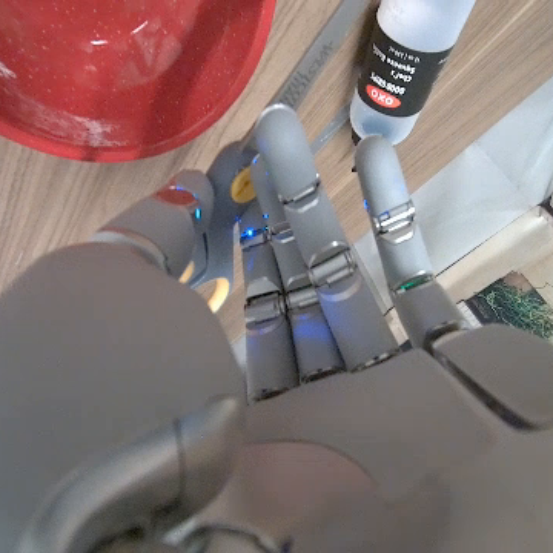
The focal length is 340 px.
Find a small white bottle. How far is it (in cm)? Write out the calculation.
Location: (420, 23)
Edge pixels: (368, 45), (436, 78)
Size in the image = √((436 - 368)² + (78 - 45)²) = 76 px
Physical size ≈ 5.5 cm
Depth = focal length · physical size / size in the image = 340 · 5.5 / 76 = 24.6 cm
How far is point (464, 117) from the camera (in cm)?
44.1
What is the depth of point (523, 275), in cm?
46.4
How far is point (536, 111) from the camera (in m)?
0.465
